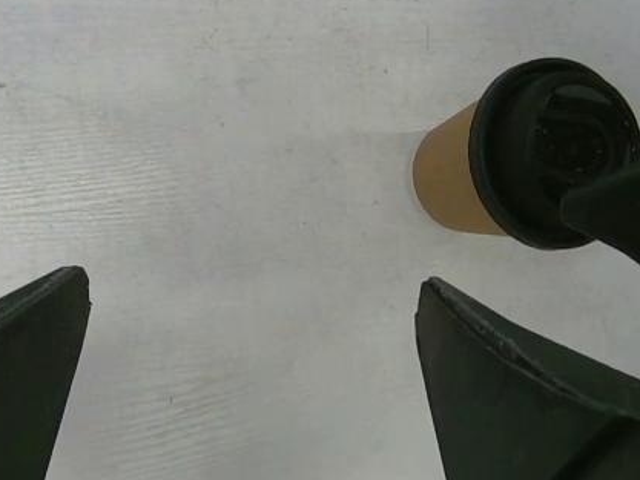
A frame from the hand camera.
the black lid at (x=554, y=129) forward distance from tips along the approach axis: 11.7 cm
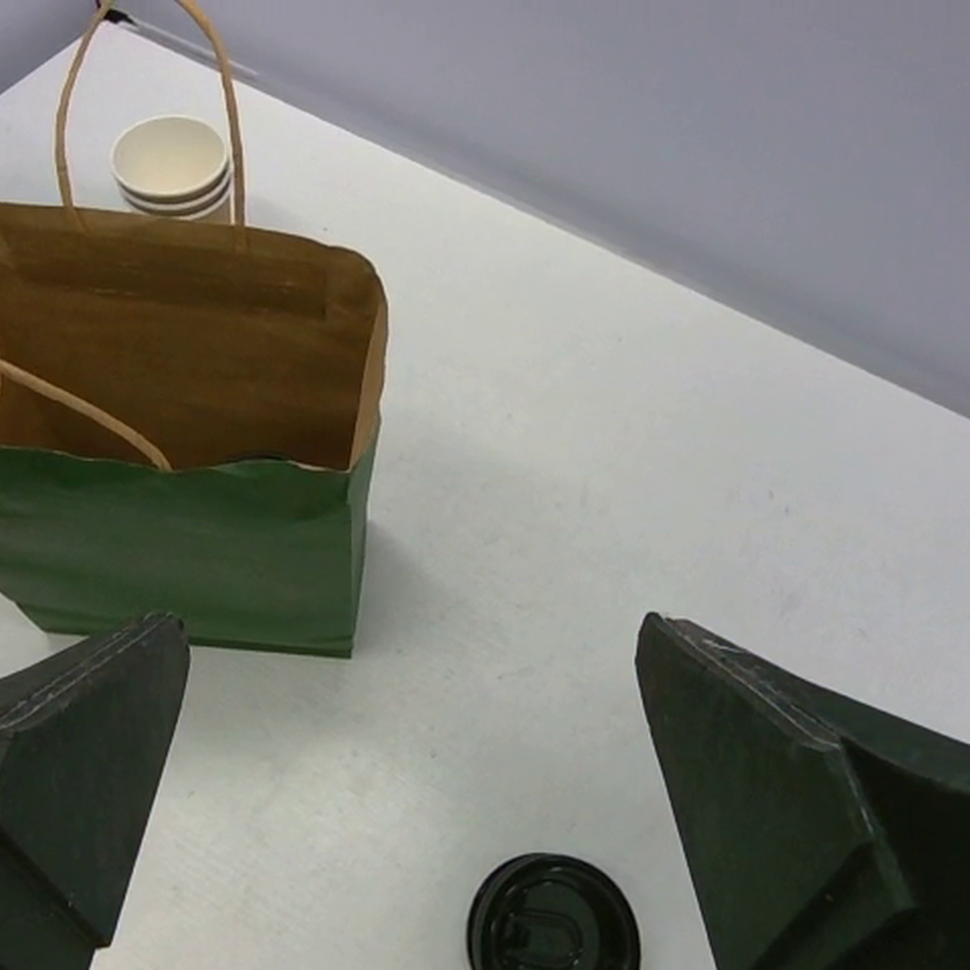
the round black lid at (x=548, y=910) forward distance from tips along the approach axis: 2.2 cm
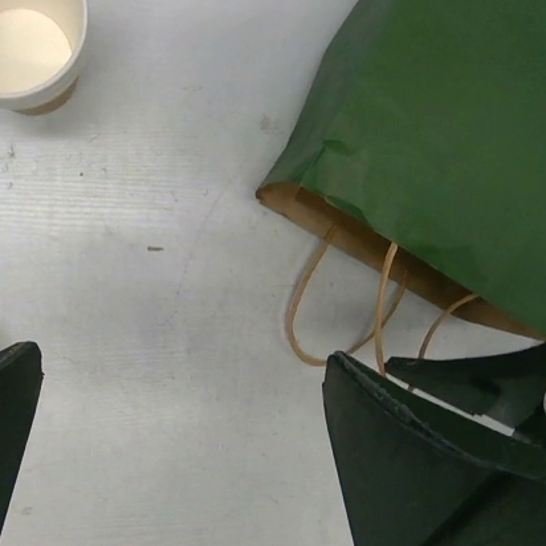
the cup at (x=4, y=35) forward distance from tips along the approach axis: 26.4 cm
